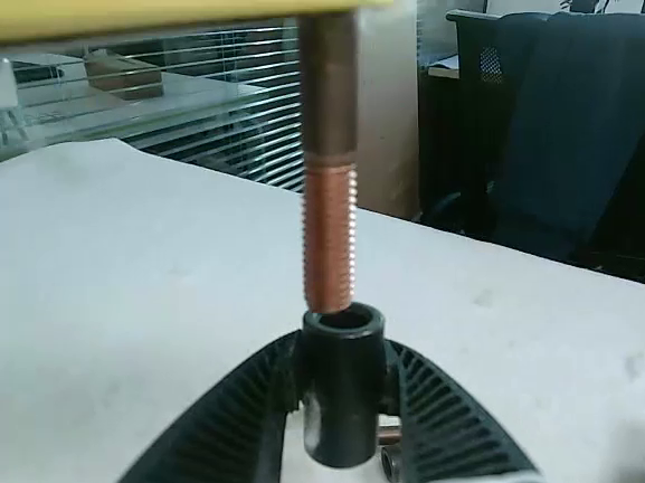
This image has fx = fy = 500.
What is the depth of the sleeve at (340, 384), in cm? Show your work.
Actual span ~ 2.2 cm
Edges: (294, 377), (385, 391)
Span in the image = sqrt((385 - 294)**2 + (391 - 377)**2) = 92 px
Distance from the camera = focal length * actual span / span in the image = 500 * 2.2 / 92 = 12.0 cm
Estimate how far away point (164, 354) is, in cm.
31.9
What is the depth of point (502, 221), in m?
0.527
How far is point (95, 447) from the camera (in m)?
0.256
